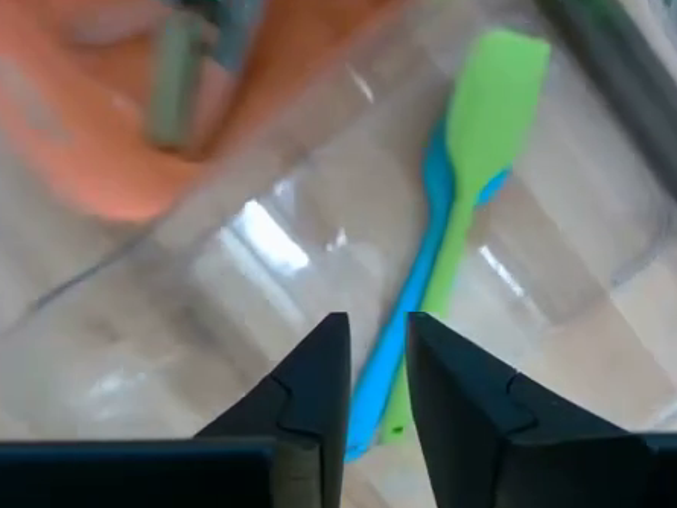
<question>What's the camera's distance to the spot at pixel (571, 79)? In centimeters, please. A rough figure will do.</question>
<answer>23 centimetres</answer>
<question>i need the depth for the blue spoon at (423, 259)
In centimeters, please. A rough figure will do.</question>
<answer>25 centimetres</answer>
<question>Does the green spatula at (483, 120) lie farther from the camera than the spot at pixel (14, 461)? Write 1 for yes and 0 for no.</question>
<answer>1</answer>
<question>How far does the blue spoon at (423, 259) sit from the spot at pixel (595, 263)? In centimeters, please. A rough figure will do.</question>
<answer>9 centimetres</answer>
